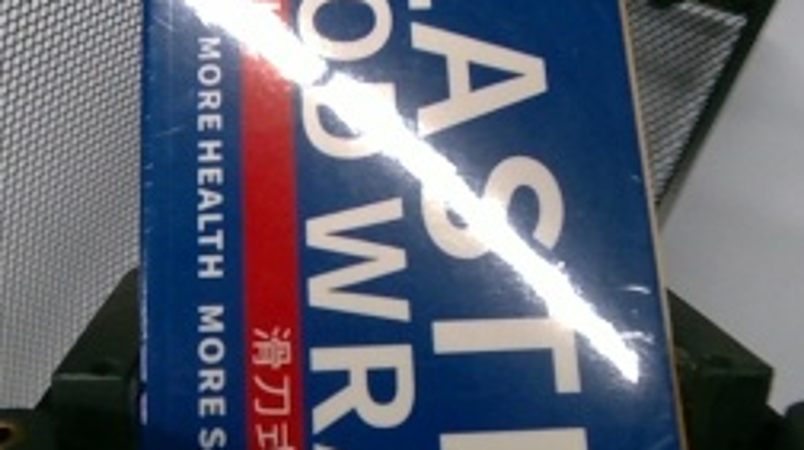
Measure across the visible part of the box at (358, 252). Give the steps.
Actual size ≈ 5.4 cm
Opposite edges: (145, 252), (652, 252)
Apparent size = 652 − 145 = 507 px
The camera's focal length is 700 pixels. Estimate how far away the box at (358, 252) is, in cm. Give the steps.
Distance = focal length × actual size / apparent size = 700 × 5.4 / 507 = 7.5 cm
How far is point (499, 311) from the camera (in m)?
0.07
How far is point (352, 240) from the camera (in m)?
0.07
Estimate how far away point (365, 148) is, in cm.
7.6
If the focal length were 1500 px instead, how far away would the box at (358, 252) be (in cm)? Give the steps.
Distance = focal length × actual size / apparent size = 1500 × 5.4 / 507 = 16.0 cm
